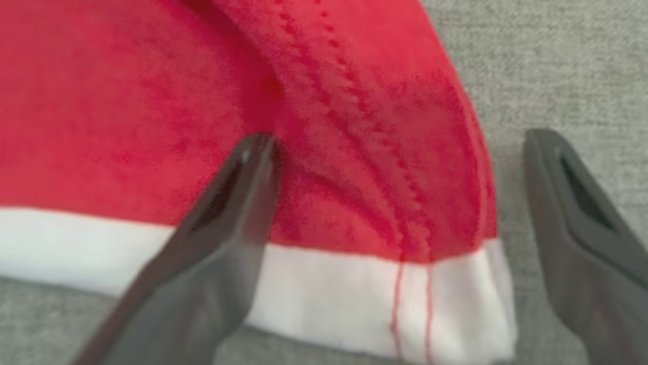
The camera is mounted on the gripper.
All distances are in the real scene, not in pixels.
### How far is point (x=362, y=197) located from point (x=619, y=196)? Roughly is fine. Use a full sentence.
The estimated distance from point (x=619, y=196) to point (x=362, y=197) is 4 centimeters.

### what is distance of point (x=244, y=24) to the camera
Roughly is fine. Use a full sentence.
From the look of it, point (x=244, y=24) is 9 centimeters from the camera.

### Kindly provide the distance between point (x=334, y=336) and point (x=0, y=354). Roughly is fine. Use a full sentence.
The distance separating point (x=334, y=336) and point (x=0, y=354) is roughly 5 centimeters.

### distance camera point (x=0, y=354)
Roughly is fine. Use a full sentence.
The camera sees point (x=0, y=354) at a depth of 10 centimeters.

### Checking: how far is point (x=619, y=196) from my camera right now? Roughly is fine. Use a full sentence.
The camera sees point (x=619, y=196) at a depth of 10 centimeters.

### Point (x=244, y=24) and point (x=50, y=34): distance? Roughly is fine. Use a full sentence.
The segment joining point (x=244, y=24) and point (x=50, y=34) has a length of 3 centimeters.

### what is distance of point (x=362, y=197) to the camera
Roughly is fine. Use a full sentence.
Point (x=362, y=197) has a depth from the camera of 10 centimeters.

